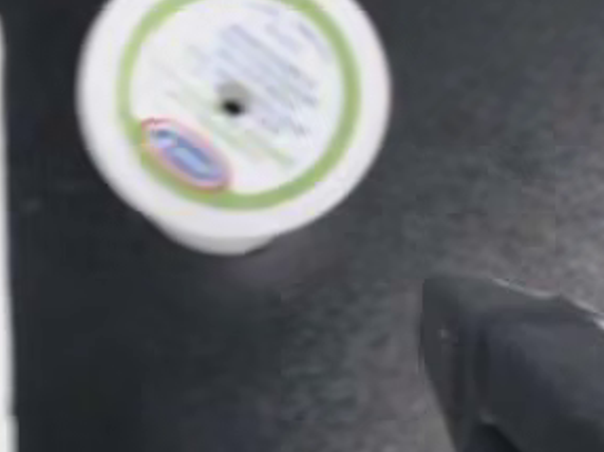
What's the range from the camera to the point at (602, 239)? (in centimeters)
Roughly 25.8 centimeters.
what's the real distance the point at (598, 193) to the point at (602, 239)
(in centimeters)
About 0.9 centimeters.
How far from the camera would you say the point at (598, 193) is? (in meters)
Close to 0.260 meters.
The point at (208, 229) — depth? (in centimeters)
Its depth is about 21.8 centimeters.
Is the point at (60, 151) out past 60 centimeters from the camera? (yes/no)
no
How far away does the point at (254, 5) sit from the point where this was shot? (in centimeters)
I'd estimate 22.5 centimeters.
